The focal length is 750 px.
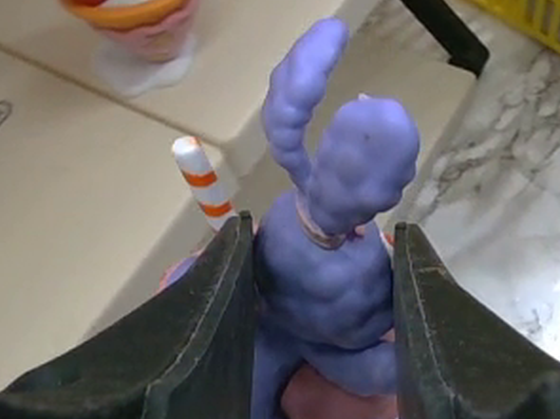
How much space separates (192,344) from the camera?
90 millimetres

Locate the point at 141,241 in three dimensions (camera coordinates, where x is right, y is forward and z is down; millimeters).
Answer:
(-43, 243, 10)

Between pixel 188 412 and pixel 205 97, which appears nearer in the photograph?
pixel 188 412

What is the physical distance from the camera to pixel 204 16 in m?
0.29

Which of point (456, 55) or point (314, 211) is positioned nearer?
point (314, 211)

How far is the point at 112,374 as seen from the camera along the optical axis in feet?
0.26

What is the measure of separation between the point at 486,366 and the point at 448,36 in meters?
0.48

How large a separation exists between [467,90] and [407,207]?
0.10m

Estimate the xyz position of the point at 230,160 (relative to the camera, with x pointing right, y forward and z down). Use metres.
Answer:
(-0.017, 0.262, -0.017)

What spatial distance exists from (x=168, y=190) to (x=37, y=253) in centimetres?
4.5

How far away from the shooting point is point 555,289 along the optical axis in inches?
17.86

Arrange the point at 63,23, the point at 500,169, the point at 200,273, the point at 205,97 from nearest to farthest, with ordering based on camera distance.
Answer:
the point at 200,273 < the point at 205,97 < the point at 63,23 < the point at 500,169

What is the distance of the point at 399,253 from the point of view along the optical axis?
0.402 ft

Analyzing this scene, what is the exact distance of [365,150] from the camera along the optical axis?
0.352ft

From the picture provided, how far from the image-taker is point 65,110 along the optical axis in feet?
0.91

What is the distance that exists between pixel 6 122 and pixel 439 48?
365 millimetres

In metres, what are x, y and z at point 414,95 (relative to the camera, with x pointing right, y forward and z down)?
(0.095, 0.511, -0.080)

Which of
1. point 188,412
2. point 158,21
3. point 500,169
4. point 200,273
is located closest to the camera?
point 188,412

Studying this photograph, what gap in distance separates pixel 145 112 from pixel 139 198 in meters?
0.04

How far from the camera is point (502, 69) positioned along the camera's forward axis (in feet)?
1.78

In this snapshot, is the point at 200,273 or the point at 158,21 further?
the point at 158,21

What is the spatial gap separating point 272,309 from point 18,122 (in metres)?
0.17

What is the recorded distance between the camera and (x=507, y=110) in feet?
1.72
